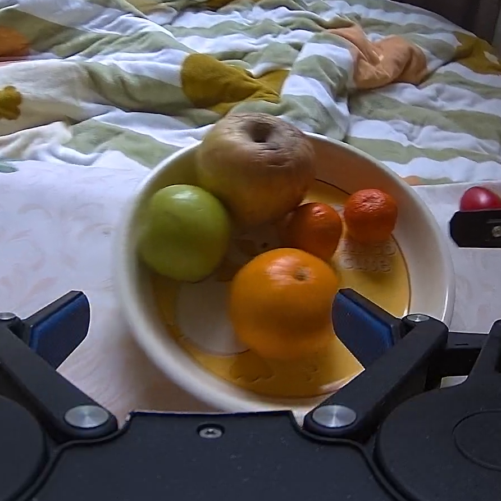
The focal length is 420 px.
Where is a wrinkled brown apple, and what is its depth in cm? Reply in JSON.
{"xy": [255, 163], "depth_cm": 22.6}
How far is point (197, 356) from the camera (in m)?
0.21
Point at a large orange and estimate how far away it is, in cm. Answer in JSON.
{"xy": [283, 303], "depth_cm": 18.6}
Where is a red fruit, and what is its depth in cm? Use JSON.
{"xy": [483, 197], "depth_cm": 18.8}
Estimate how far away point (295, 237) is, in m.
0.24
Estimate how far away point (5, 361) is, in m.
0.08
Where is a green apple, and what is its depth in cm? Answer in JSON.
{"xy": [182, 233], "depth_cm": 21.3}
